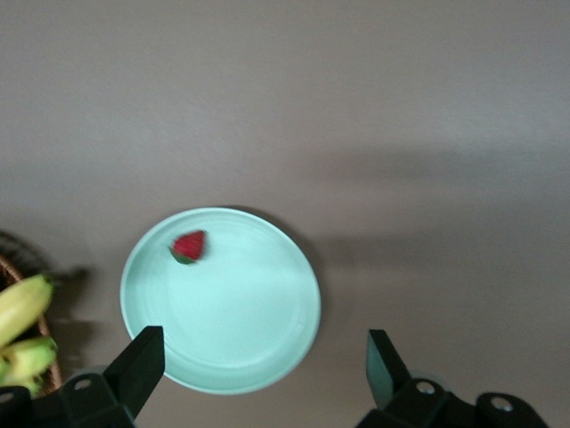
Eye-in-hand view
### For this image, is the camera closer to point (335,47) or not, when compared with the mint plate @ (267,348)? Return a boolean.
True

